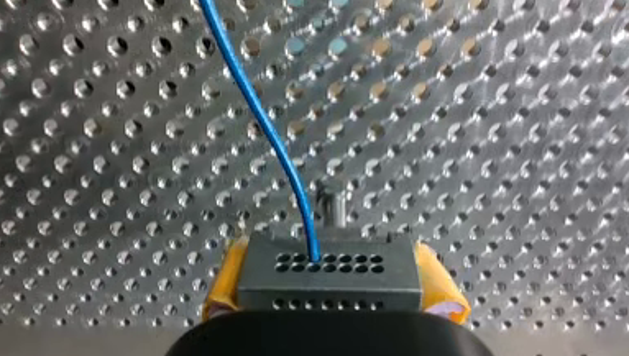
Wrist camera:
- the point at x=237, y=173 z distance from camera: 26.0 cm
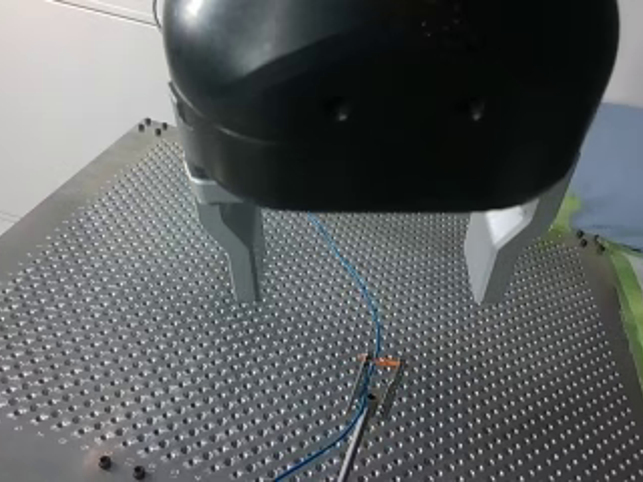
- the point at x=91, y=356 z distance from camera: 60.5 cm
